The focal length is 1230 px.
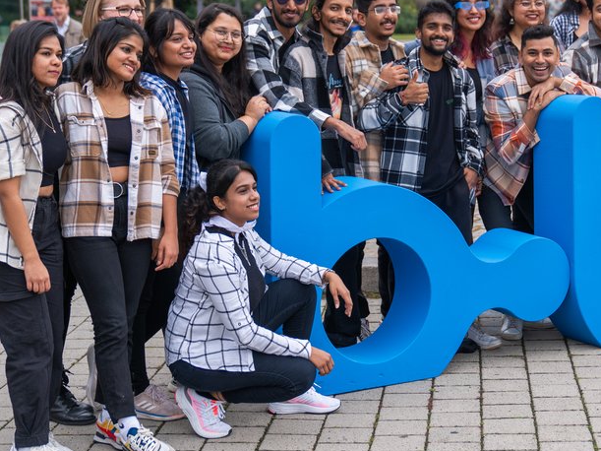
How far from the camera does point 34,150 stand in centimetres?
466

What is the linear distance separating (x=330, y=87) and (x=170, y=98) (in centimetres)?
114

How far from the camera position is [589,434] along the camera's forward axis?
16.4 feet

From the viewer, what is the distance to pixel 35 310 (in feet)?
15.7

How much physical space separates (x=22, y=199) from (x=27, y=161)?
139 mm

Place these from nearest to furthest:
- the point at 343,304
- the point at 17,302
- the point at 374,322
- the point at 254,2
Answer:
the point at 17,302, the point at 343,304, the point at 374,322, the point at 254,2

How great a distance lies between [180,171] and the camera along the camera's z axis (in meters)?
5.27

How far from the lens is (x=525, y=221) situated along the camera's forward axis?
6.75m

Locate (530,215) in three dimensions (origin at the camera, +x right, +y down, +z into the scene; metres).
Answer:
(1.26, -0.06, 6.69)

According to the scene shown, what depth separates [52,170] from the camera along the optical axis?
188 inches

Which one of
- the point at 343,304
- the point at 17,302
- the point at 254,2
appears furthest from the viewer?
the point at 254,2

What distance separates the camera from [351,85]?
6025 millimetres

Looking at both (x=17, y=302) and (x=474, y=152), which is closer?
(x=17, y=302)

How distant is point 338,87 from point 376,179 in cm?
50

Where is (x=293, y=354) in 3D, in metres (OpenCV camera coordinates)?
(-0.03, 0.54, 5.15)

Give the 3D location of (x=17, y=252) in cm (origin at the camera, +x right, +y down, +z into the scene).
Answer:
(-105, 10, 470)

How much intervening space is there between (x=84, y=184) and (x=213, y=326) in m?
0.80

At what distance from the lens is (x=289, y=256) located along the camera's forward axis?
540 centimetres

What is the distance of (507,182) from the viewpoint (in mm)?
6542

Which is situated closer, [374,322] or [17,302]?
[17,302]

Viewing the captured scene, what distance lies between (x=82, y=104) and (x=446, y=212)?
7.22ft

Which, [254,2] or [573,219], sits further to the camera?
[254,2]

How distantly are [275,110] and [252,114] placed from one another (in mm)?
123
